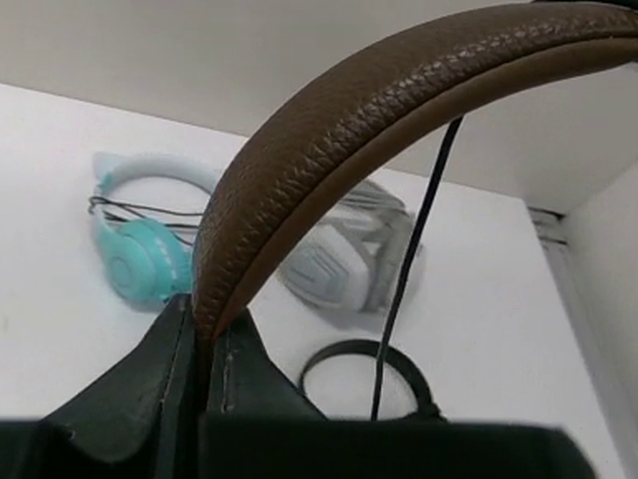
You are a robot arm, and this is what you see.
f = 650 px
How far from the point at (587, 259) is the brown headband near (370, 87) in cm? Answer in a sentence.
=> The direct distance between the brown headband near (370, 87) and the point at (587, 259) works out to 103.4 centimetres.
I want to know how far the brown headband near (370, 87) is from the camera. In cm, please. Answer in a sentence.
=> The distance from the camera to the brown headband near (370, 87) comes out to 10.9 centimetres.
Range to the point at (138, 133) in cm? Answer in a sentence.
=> The camera sees the point at (138, 133) at a depth of 78.4 centimetres.
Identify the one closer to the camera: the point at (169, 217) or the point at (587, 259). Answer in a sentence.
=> Of the point at (169, 217) and the point at (587, 259), nearest the camera position is the point at (169, 217).
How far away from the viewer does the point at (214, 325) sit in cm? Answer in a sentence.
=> The picture puts the point at (214, 325) at a depth of 11.8 centimetres.
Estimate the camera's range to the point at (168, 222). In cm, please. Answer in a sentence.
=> The point at (168, 222) lies at roughly 71.8 centimetres from the camera.
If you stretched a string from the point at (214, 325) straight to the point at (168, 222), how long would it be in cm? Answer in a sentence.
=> The Euclidean distance from the point at (214, 325) to the point at (168, 222) measures 62.0 centimetres.
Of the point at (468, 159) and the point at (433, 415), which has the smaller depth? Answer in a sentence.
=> The nearer to the camera, of the point at (468, 159) and the point at (433, 415), is the point at (433, 415).
